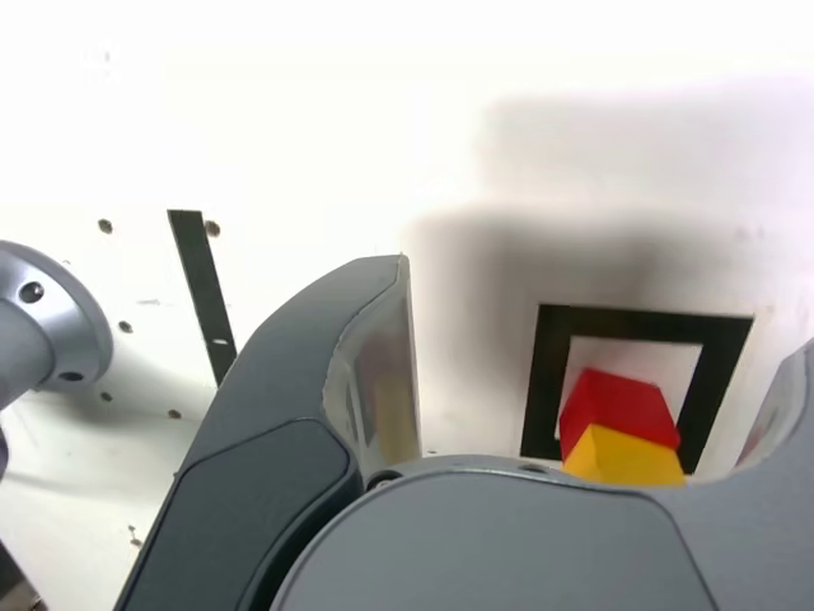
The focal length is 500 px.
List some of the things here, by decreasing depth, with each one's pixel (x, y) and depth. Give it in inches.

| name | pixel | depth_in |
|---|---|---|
| gray metal flange | [55, 335] | 11.3 |
| red block | [640, 409] | 9.3 |
| yellow block | [604, 455] | 8.3 |

